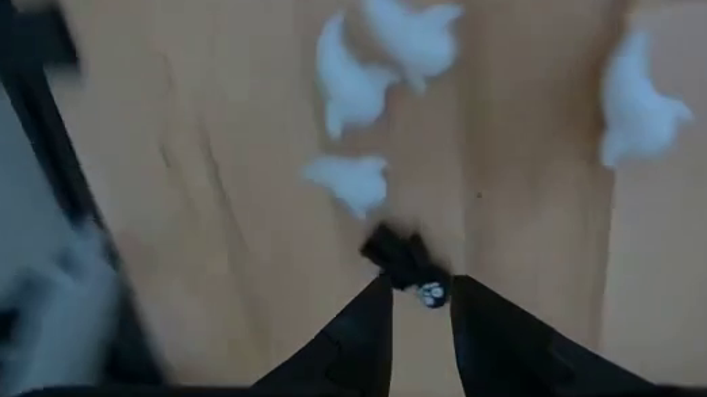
Estimate the true distance between the surface at 274,220 and the surface at 300,102.
A: 2.0 centimeters B: 4.4 centimeters C: 9.4 centimeters

B

depth from camera for the surface at 100,240
A: 8.8 centimeters B: 4.1 centimeters C: 40.4 centimeters D: 18.9 centimeters

D

How far into the scene is the surface at 274,220, counting from the camera?
A: 10.2 centimeters B: 15.8 centimeters

B

Tell me the distance from the camera to the surface at 300,102.
A: 9.6 centimeters B: 13.9 centimeters

B

